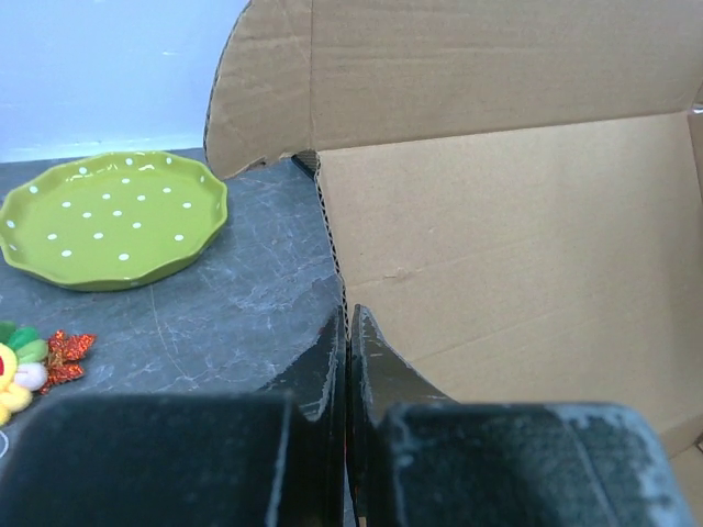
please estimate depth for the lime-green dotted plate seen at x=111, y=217 The range from the camera to the lime-green dotted plate seen at x=111, y=217 is 15.9 inches.
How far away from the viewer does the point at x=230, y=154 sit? The point at x=230, y=154 appears at a camera distance of 5.3 inches.
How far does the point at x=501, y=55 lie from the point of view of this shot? The point at x=501, y=55 sits 6.7 inches from the camera.
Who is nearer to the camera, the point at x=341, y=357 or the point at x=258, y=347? Of the point at x=341, y=357 and the point at x=258, y=347, the lower depth value goes to the point at x=341, y=357.
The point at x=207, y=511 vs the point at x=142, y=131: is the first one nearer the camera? yes
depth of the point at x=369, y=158 The estimated depth of the point at x=369, y=158 from the camera is 6.6 inches.
